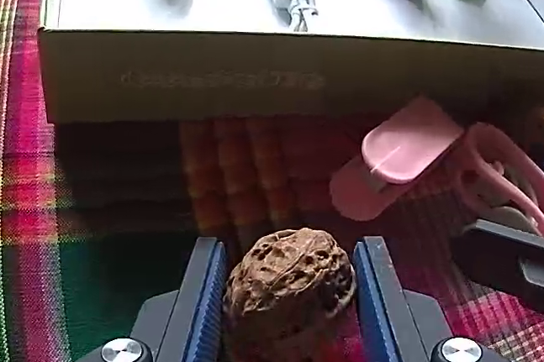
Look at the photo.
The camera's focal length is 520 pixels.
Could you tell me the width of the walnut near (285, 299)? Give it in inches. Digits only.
1.0
